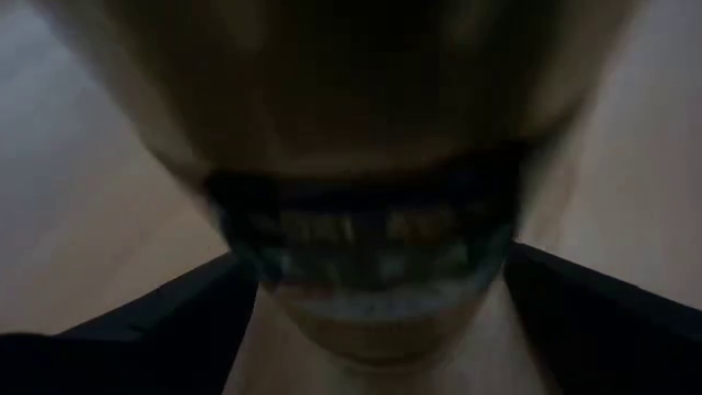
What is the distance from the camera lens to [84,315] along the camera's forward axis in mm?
120

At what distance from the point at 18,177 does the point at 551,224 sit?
0.228 meters

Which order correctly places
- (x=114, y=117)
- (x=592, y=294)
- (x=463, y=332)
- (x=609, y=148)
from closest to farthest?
1. (x=592, y=294)
2. (x=463, y=332)
3. (x=609, y=148)
4. (x=114, y=117)

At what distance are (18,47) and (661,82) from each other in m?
0.370

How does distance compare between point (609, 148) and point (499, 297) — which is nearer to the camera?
point (499, 297)

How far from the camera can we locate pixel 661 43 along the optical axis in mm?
162

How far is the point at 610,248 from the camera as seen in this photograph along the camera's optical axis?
11.0cm

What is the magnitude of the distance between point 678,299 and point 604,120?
72mm

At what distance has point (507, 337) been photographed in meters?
0.099

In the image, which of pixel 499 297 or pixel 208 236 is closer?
pixel 499 297

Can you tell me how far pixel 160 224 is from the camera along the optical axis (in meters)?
0.139

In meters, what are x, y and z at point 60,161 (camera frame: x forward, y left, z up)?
(0.169, 0.138, 0.017)

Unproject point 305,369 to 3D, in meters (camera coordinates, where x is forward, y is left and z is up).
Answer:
(0.101, 0.013, -0.049)

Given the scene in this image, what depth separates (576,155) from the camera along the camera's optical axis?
0.132 meters

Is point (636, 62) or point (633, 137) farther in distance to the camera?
point (636, 62)

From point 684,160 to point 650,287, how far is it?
0.055 metres

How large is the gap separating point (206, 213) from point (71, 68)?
0.530 ft

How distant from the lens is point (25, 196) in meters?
0.158

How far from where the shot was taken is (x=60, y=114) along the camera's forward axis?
191 millimetres

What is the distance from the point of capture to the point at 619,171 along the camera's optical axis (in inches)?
4.94

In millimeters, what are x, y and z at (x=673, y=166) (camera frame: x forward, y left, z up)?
(124, -114, 11)

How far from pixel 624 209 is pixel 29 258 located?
0.217 meters

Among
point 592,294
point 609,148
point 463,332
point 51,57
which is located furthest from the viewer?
point 51,57
